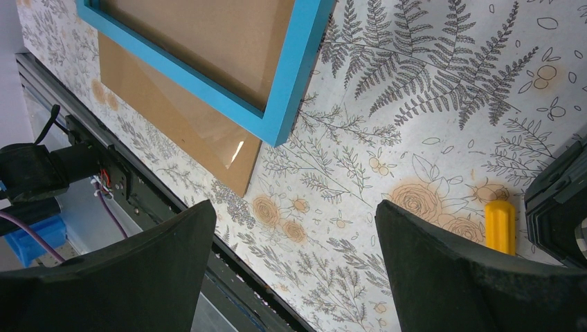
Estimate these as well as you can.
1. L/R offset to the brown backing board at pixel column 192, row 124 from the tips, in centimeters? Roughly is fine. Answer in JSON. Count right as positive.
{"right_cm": -13}
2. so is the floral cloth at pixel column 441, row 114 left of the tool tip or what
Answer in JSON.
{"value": false}
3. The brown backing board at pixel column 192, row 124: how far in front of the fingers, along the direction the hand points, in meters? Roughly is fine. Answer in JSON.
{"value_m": 0.20}
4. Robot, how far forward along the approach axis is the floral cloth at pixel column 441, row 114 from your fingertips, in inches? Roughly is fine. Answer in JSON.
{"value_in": 3}
